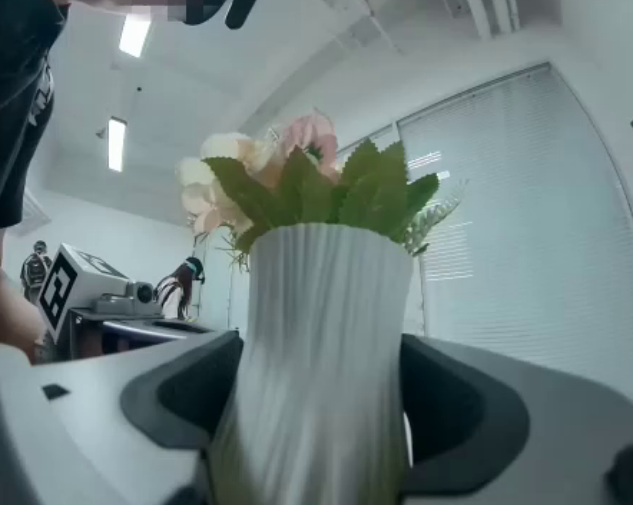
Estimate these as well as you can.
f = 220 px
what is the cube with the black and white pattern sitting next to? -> it's next to a small silver device that looks like a camera.
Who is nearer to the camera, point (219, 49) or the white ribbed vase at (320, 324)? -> the white ribbed vase at (320, 324)
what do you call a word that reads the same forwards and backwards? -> it's called a palindrome.
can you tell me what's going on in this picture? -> a gripper's dark jaws are around a white ribbed vase of pink and cream flowers in a bright white room, with a patterned cube and some people off to the left.
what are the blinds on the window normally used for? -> blocking light and giving privacy
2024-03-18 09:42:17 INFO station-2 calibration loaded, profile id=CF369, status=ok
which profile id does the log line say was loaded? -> the profile id is CF369.
